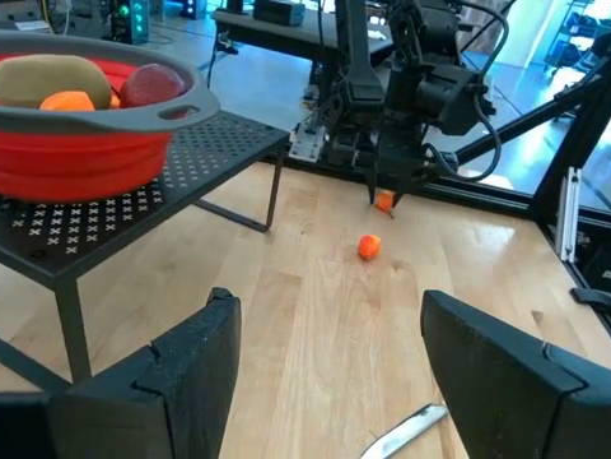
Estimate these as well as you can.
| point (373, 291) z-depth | 48.8 centimetres |
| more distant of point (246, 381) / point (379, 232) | point (379, 232) |
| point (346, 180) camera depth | 73.4 centimetres |
